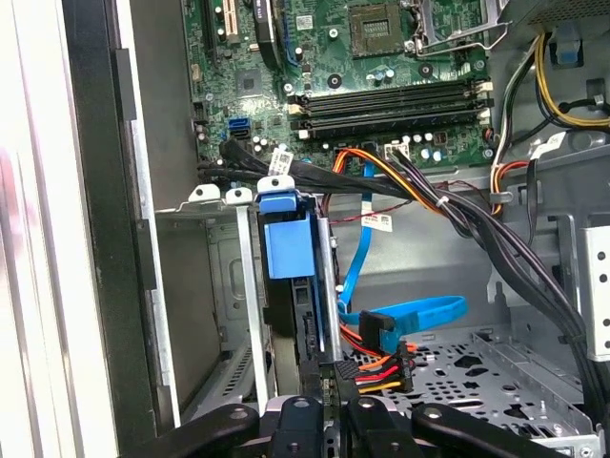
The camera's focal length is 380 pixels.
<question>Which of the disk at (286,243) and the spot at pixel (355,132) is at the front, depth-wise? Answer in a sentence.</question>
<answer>The disk at (286,243) and the spot at pixel (355,132) differ in depth, and the closer of them is the disk at (286,243).</answer>
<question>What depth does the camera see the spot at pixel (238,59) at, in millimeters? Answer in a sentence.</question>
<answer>In camera coordinates, the spot at pixel (238,59) has a depth of 316 millimeters.</answer>
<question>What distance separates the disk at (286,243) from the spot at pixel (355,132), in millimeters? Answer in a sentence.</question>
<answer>The Euclidean distance from the disk at (286,243) to the spot at pixel (355,132) measures 159 millimeters.</answer>
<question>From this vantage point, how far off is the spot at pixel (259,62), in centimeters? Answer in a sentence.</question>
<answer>From the viewpoint of this photo, the spot at pixel (259,62) is 31.6 centimeters away.</answer>
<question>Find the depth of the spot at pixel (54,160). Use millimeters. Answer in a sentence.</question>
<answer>In this image, the depth of the spot at pixel (54,160) is roughly 346 millimeters.</answer>
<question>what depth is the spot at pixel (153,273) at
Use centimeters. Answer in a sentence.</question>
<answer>The spot at pixel (153,273) appears at a camera distance of 17.0 centimeters.</answer>
